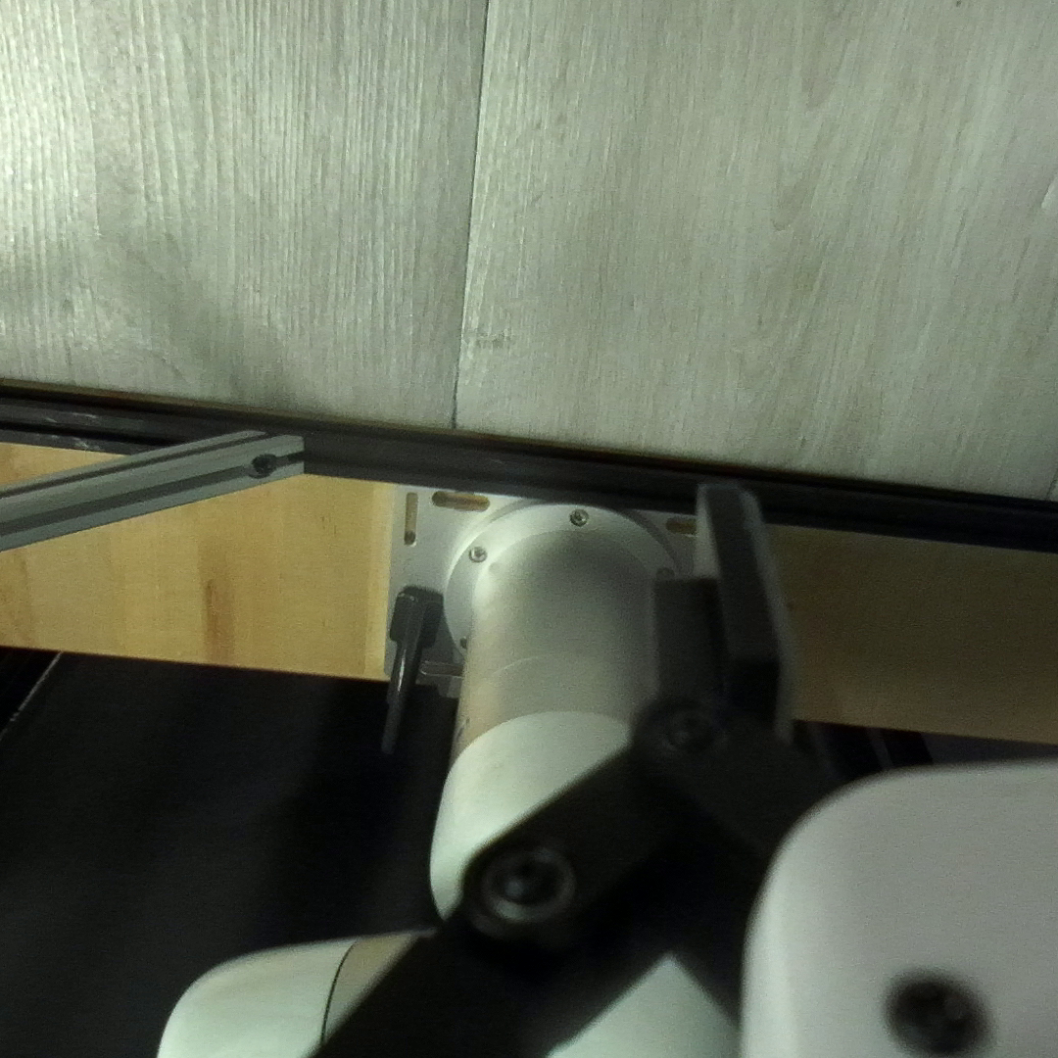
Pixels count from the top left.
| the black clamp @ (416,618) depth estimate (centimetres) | 55.6 |
